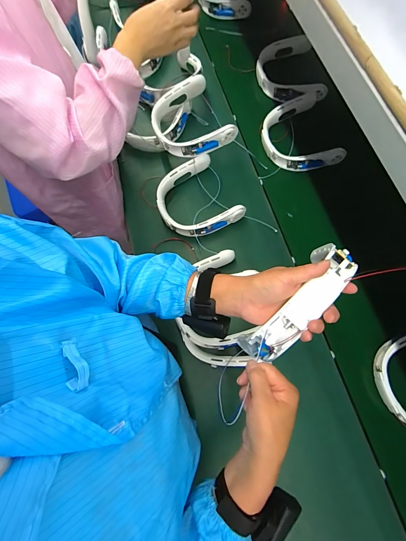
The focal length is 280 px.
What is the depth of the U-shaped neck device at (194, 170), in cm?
81.1
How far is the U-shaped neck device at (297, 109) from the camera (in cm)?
86.1
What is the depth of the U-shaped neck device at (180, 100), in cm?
83.3
